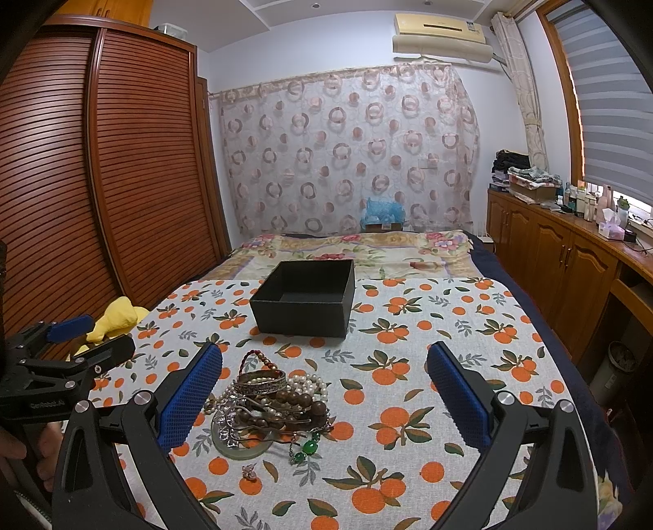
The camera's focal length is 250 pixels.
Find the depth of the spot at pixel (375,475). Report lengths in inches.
Roughly 6.2 in from the viewpoint.
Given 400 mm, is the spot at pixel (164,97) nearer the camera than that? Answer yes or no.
No
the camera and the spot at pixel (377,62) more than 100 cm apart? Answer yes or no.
Yes
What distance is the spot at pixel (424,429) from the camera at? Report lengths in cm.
It's about 19.0 cm away.
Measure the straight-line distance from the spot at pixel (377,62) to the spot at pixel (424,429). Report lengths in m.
I'd say 2.403 m.
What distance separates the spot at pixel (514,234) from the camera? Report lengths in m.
The depth is 1.475 m.
